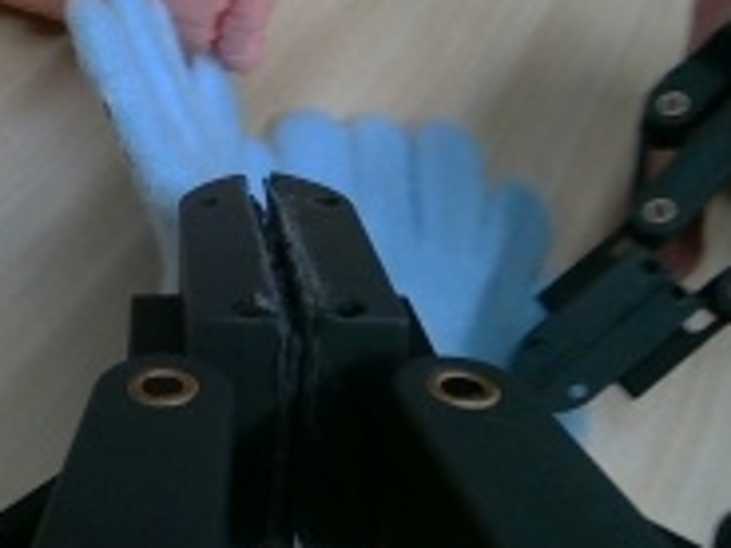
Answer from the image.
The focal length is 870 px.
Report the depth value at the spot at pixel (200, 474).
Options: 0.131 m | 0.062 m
0.062 m
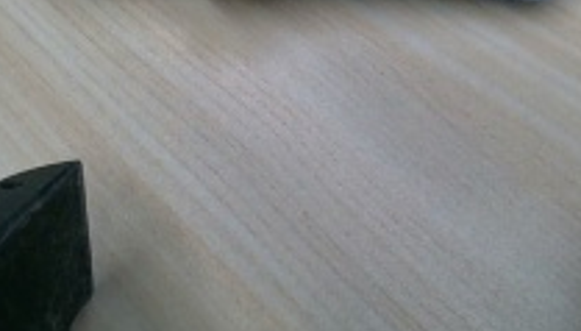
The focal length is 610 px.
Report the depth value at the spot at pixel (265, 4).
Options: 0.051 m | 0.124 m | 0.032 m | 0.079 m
0.124 m
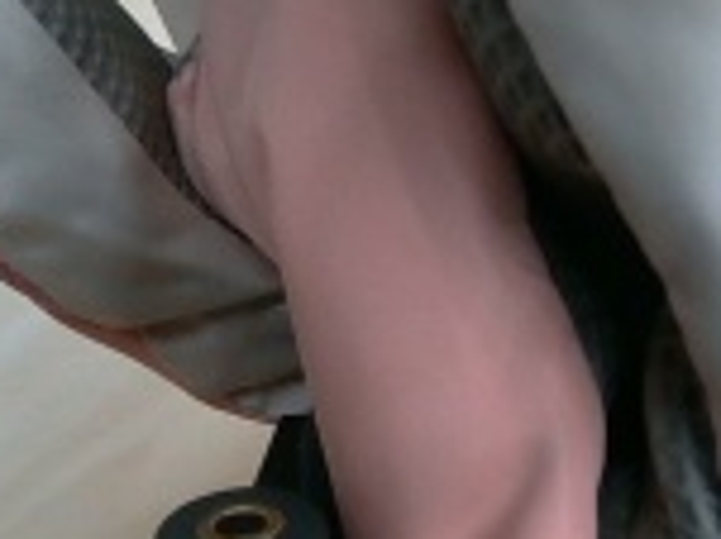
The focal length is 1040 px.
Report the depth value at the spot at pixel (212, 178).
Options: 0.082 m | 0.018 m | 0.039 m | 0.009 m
0.082 m
